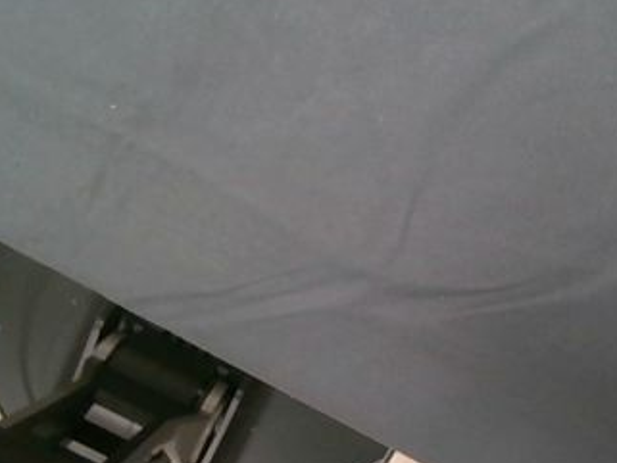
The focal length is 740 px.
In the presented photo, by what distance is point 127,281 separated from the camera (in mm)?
341

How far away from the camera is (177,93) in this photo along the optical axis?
0.317 meters

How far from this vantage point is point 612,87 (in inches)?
11.37

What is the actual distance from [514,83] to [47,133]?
19.3 centimetres

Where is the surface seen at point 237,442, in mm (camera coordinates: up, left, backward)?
(-278, 93, -973)

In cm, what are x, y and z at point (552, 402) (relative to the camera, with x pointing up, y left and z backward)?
(-7.9, -11.2, -32.4)

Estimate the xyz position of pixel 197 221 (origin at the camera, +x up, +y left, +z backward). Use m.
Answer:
(0.003, 0.047, -0.329)

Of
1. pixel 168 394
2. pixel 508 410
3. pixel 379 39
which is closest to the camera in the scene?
pixel 379 39

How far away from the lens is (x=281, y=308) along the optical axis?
334 millimetres

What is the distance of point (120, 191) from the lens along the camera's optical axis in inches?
13.04

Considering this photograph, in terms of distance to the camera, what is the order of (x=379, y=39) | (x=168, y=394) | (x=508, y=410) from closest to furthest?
(x=379, y=39), (x=508, y=410), (x=168, y=394)

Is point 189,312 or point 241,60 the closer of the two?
point 241,60

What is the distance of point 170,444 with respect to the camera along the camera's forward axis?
902mm

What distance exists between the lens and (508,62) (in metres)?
0.294

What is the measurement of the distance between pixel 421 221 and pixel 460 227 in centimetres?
1.7

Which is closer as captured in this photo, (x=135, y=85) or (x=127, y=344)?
(x=135, y=85)

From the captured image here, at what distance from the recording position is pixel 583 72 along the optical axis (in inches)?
11.41

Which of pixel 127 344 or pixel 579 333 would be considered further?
pixel 127 344

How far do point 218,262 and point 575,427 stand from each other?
0.180 meters

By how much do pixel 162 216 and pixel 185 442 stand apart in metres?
0.661

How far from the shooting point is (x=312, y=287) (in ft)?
1.081

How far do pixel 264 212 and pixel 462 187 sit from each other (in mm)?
85

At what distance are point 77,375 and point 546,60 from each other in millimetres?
773
